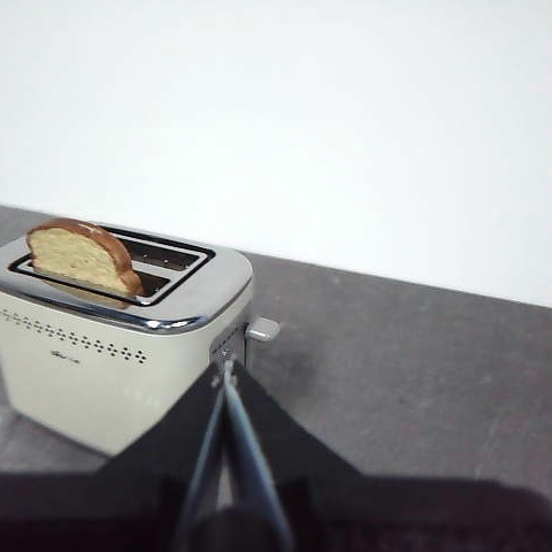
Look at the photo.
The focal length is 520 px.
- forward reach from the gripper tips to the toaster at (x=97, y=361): 275 millimetres.
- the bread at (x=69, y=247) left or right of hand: Left.
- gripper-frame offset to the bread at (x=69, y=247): Left: 132 millimetres, down: 66 millimetres and forward: 313 millimetres.
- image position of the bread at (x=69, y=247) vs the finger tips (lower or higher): Higher.
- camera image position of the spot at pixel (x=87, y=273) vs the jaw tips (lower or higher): Higher.
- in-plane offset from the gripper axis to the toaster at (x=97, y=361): Left: 108 millimetres and down: 154 millimetres.
